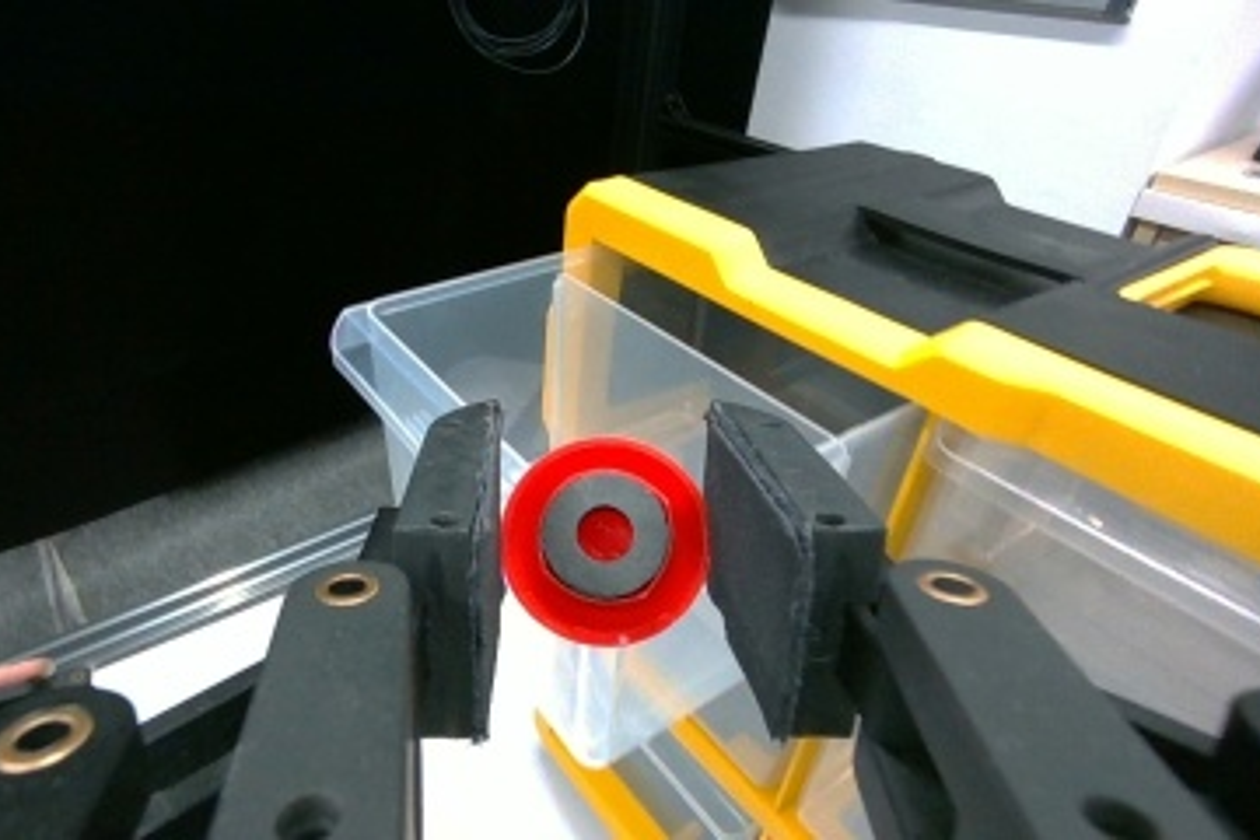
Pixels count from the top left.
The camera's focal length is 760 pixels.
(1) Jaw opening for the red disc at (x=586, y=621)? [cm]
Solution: About 2.3 cm.
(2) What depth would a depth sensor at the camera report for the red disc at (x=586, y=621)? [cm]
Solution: About 8.5 cm.
